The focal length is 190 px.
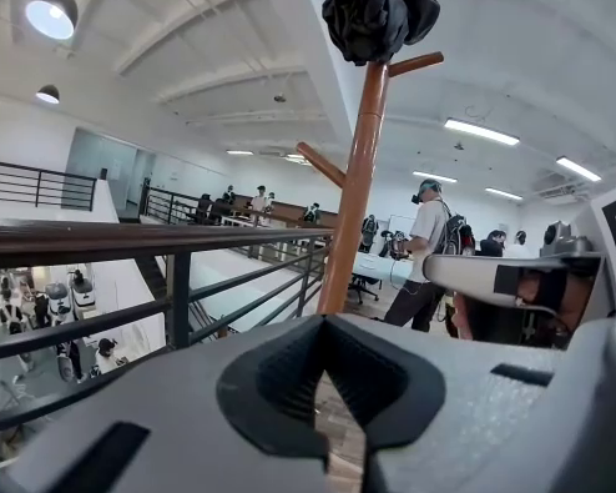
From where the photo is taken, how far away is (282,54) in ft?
7.046

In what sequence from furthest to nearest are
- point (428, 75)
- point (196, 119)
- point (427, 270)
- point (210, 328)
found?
point (196, 119) → point (428, 75) → point (210, 328) → point (427, 270)

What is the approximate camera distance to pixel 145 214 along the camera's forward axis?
14.693 ft

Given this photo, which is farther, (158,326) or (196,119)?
(196,119)

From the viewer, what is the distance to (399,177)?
5.095m

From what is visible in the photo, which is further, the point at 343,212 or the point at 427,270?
the point at 343,212

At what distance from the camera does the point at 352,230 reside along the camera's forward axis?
0.706 feet

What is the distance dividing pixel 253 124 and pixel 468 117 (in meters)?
5.362

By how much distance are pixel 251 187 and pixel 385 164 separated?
4.576m

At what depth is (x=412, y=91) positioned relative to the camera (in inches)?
87.41

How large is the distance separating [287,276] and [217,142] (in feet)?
18.367

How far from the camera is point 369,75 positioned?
18.3 centimetres

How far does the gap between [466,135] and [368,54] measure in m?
4.475

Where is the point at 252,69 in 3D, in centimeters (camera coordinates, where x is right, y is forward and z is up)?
(-111.5, 259.2, 328.7)

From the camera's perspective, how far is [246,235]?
0.754 metres

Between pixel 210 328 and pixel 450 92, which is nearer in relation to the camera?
pixel 210 328

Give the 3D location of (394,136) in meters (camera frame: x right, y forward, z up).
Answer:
(2.045, 3.722, 2.571)

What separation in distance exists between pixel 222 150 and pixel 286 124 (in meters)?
2.857

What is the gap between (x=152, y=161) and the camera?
14.405ft

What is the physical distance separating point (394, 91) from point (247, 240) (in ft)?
11.427

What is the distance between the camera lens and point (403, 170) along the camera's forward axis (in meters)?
5.064

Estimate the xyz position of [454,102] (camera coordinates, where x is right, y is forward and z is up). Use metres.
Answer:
(2.423, 2.054, 2.322)

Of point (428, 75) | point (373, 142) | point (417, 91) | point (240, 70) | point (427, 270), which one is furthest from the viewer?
point (240, 70)
